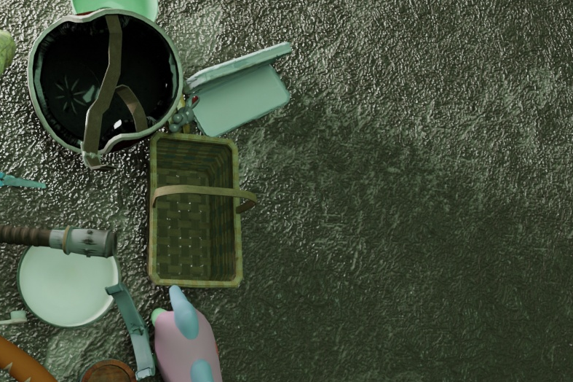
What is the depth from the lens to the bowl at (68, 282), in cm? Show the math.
Edge pixels: (17, 280), (119, 280)
True size parallel to the image plane: about 15.5 cm
Size in the image = 119 - 17 = 102 px
Focal length: about 670 px
Depth = focal length * true size / size in the image = 670 * 15.5 / 102 = 101.8 cm
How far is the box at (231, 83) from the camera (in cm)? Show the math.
Edge pixels: (170, 123), (284, 85)
True size parallel to the image plane: about 21.6 cm
Size in the image = sqrt((284 - 170)^2 + (123 - 85)^2) = 120 px
Depth = focal length * true size / size in the image = 670 * 21.6 / 120 = 120.6 cm
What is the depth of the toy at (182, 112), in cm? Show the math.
Edge pixels: (195, 94), (175, 132)
True size parallel to the image plane: about 6.9 cm
Size in the image = sqrt((195 - 175)^2 + (132 - 94)^2) = 43 px
Depth = focal length * true size / size in the image = 670 * 6.9 / 43 = 107.5 cm
